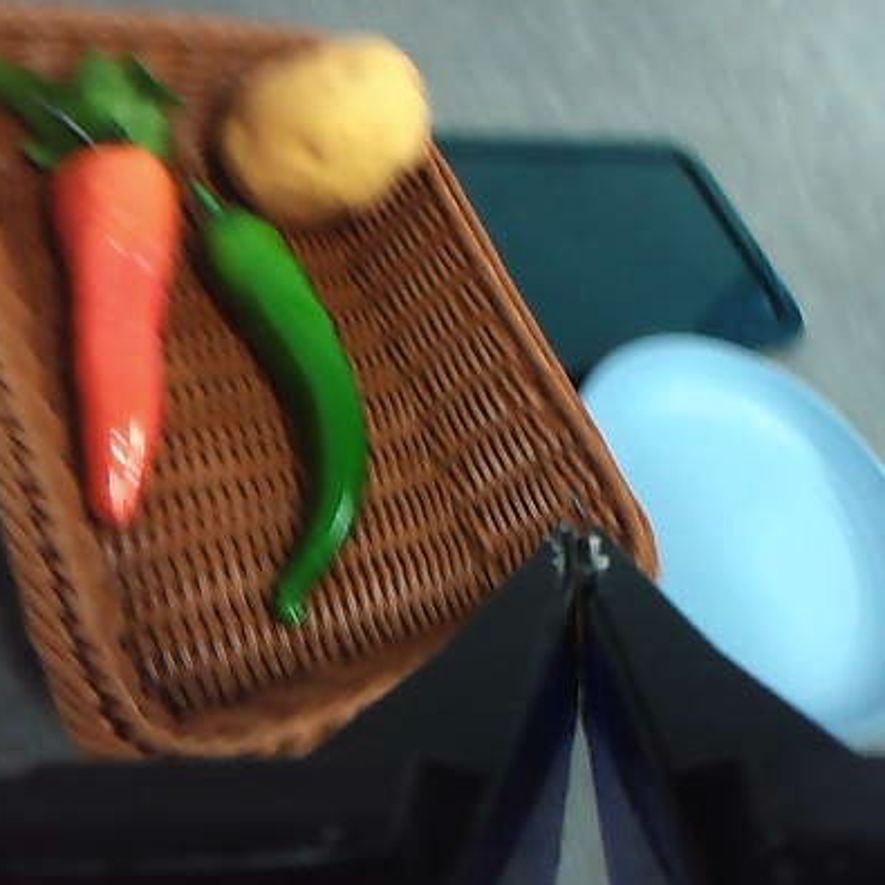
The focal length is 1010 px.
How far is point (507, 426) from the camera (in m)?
0.392
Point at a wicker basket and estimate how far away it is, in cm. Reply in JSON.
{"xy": [462, 368], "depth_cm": 40.4}
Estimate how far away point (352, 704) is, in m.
0.288
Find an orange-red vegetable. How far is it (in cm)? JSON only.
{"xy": [119, 312], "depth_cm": 34.2}
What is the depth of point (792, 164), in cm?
72.2
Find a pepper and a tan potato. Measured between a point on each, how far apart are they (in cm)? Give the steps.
Pepper: at (303, 390), depth ≈ 36.6 cm
Tan potato: at (321, 124), depth ≈ 39.0 cm
Difference across the image ≈ 10.1 cm
Depth difference = 39.0 - 36.6 = 2.4 cm
Total distance = √(difference across the image² + depth difference²) = √(10.1² + 2.4²) = 10.4 cm
